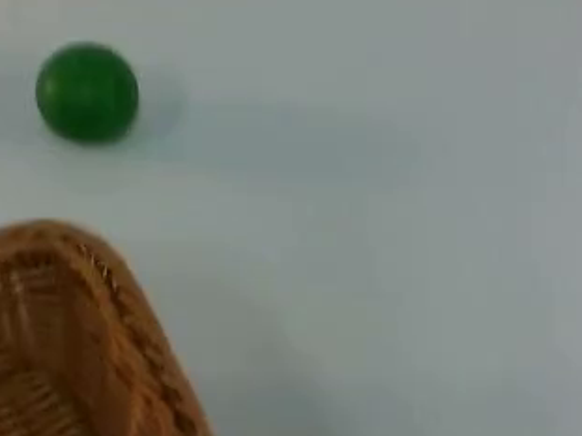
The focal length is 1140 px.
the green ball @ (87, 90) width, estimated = 4.4 cm.
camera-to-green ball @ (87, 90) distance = 48.7 cm.
